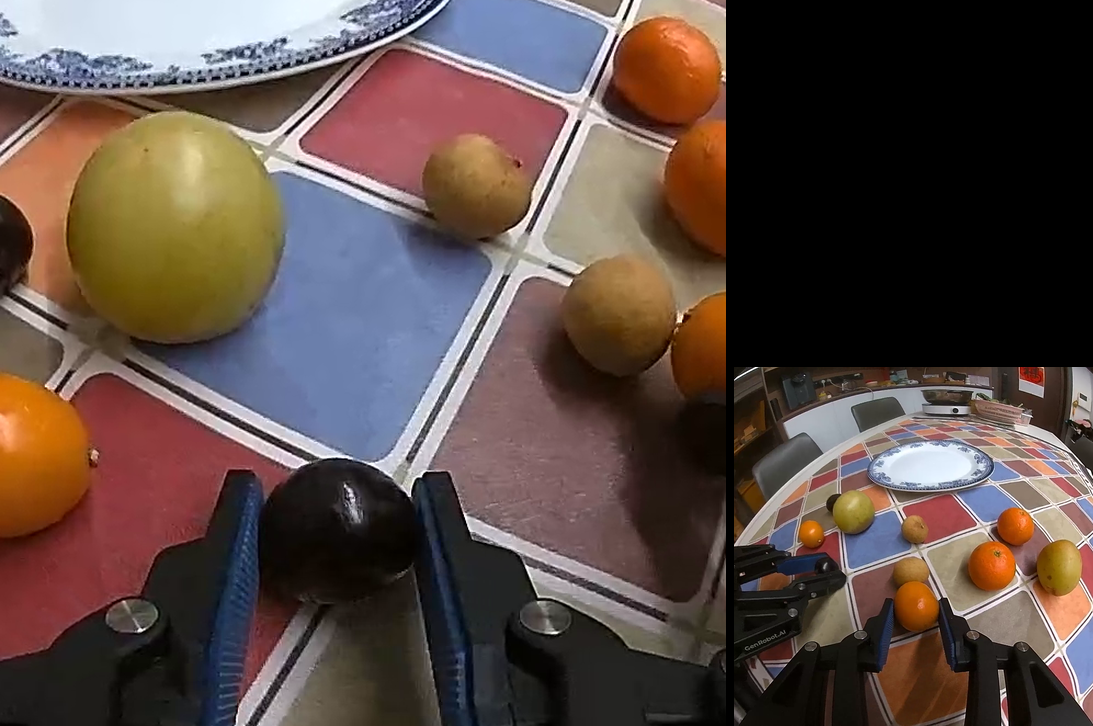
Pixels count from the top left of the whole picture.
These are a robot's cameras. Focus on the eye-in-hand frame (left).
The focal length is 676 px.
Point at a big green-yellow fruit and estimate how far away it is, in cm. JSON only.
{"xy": [176, 226], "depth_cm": 12.8}
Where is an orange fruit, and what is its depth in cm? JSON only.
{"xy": [0, 454], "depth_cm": 10.9}
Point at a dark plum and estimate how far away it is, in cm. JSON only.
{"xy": [340, 531], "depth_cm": 10.4}
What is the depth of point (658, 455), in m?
0.143
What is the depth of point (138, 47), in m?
0.214
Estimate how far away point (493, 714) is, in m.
0.066
